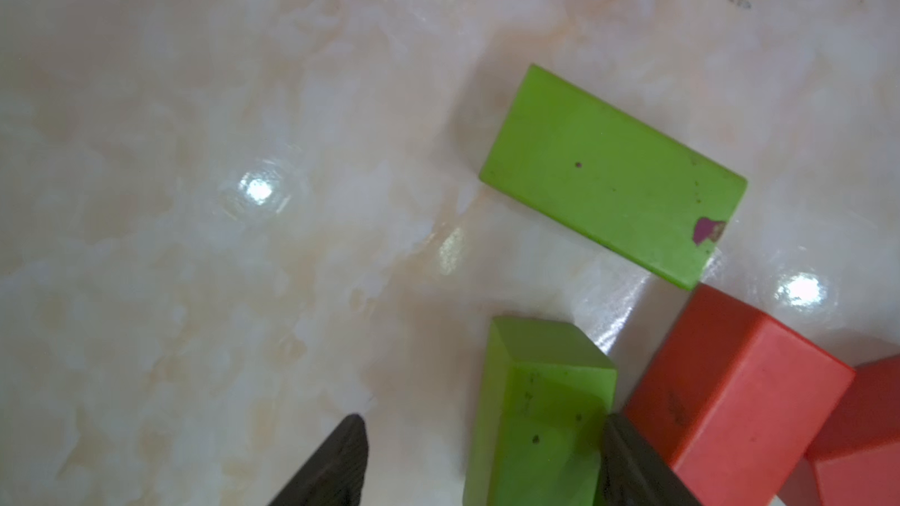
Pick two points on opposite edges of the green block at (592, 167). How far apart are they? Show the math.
True size: about 5.8 cm
Edge pixels: (505, 121), (719, 235)
Apparent size = sqrt((719 - 505)^2 + (235 - 121)^2) = 242 px
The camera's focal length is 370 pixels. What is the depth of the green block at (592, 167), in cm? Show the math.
Distance from the camera = focal length * true size / apparent size = 370 * 5.8 / 242 = 8.9 cm
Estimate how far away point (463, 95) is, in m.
0.118
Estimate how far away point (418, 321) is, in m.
0.125
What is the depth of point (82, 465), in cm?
13.2
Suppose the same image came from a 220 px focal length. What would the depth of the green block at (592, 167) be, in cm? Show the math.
Distance from the camera = focal length * true size / apparent size = 220 * 5.8 / 242 = 5.3 cm
